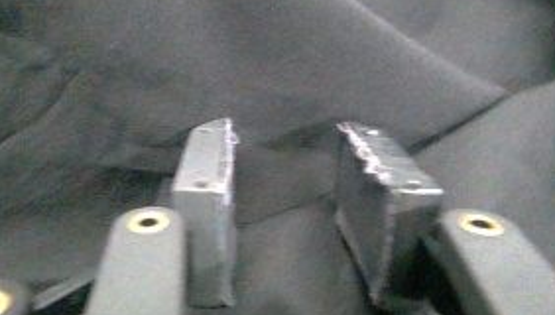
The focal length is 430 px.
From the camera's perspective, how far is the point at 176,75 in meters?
0.122

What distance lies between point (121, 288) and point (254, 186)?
0.227 ft

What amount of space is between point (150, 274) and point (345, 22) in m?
0.111

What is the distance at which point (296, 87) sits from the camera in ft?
0.452

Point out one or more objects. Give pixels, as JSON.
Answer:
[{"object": "cloth", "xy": [124, 44]}]

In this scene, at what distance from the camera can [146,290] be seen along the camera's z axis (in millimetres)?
60

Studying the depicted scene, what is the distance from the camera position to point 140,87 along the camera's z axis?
0.119 m

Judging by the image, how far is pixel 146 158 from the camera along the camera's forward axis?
0.119 m

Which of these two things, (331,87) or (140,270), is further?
(331,87)

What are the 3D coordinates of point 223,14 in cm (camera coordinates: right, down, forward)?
(-1.7, -4.4, 12.9)

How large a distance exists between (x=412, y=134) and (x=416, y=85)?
0.019 metres

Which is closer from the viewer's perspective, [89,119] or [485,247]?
[485,247]

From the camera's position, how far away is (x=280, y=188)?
13.0 centimetres

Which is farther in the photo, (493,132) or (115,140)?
(493,132)

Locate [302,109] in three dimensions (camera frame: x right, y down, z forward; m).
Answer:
(0.008, -0.016, 0.138)

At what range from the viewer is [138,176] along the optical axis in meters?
0.118

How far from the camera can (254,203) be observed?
12.5 centimetres
